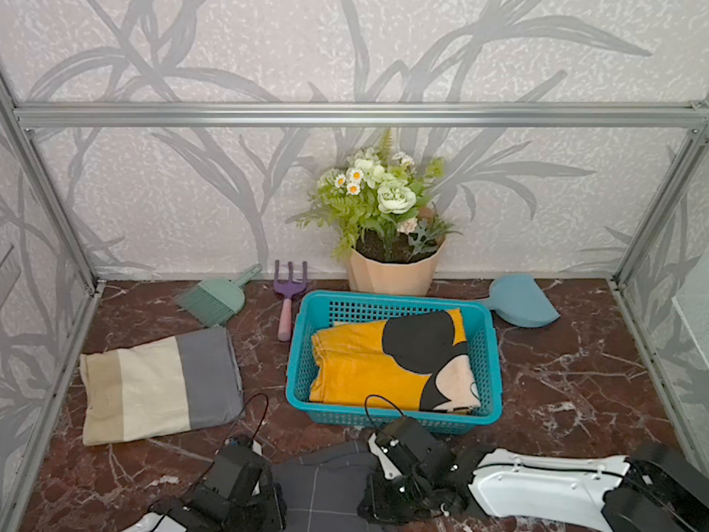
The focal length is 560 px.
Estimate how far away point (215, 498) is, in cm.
69.5
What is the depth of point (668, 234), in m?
1.129
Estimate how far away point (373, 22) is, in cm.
87.6
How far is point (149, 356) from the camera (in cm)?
106.7
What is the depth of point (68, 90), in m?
0.946
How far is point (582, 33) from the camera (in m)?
0.885
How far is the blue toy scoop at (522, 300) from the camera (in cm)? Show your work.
True span ≈ 15.4 cm
Edges: (490, 282), (555, 319)
Apparent span = √((555 − 490)² + (319 − 282)²) = 75 px
Distance from the camera = focal length × true span ÷ apparent span = 560 × 15.4 ÷ 75 = 115.0 cm
